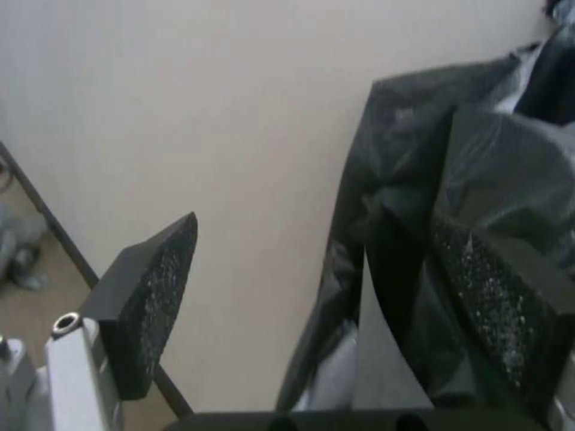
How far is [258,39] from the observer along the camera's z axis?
0.334 meters

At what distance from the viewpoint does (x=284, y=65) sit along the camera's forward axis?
0.322 metres

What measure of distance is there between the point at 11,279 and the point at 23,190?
0.389m

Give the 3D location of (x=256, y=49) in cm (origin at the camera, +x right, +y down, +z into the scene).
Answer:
(-3.8, -14.5, 33.9)

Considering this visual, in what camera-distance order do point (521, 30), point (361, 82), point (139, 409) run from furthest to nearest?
point (139, 409) → point (361, 82) → point (521, 30)

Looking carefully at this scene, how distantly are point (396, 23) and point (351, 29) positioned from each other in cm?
4.1

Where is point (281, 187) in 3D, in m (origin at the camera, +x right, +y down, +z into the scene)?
(-0.009, -0.025, 0.364)

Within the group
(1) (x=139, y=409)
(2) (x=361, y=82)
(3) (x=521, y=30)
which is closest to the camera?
(3) (x=521, y=30)

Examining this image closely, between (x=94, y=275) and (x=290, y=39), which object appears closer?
(x=290, y=39)

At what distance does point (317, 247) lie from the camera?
0.353 metres

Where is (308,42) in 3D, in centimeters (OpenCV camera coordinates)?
(2.1, -13.3, 29.8)

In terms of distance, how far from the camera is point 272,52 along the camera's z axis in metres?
0.327

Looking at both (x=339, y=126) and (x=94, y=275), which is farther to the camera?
(x=94, y=275)

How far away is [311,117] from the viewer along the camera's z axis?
0.317 meters

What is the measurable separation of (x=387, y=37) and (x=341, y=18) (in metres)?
0.048

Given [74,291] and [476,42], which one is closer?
[476,42]

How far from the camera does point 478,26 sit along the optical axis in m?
0.214

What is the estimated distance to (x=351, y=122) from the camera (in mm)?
290

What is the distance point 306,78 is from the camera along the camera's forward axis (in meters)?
0.310

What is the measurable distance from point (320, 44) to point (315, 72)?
0.021 metres

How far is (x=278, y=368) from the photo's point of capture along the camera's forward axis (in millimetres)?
463

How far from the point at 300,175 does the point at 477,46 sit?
7.46 inches
